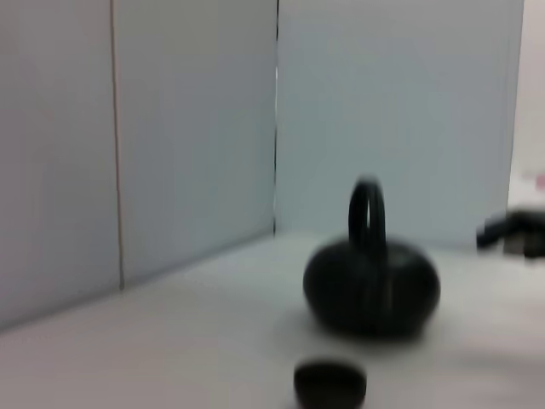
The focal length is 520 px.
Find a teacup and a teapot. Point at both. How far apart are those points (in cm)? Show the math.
Teacup: pixel (329, 384), depth ≈ 38.0 cm
Teapot: pixel (371, 288), depth ≈ 45.1 cm
Offset across the image ≈ 7.4 cm
Depth offset = 45.1 - 38.0 = 7.1 cm
Straight-line distance = √(offset across the image² + depth offset²) = √(7.4² + 7.1²) = 10.3 cm
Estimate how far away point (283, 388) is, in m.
0.404
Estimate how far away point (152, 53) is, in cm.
66.2
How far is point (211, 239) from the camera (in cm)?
81.2
